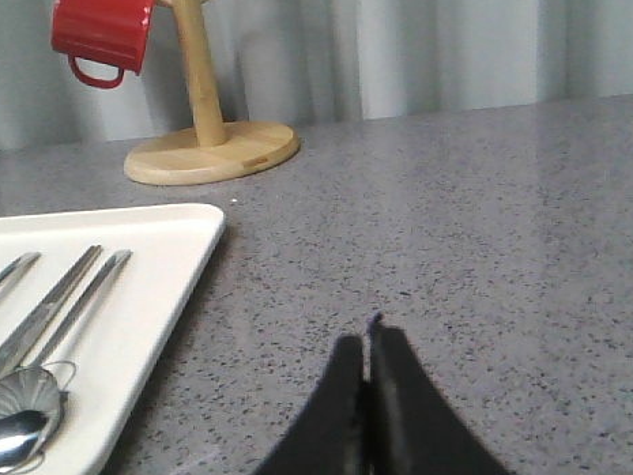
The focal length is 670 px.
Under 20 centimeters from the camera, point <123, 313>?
No.
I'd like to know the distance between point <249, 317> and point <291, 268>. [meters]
0.05 meters.
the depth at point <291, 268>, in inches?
15 inches.
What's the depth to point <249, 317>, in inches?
13 inches.
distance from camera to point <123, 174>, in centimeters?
57 centimeters.
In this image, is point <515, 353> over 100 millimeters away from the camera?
Yes.
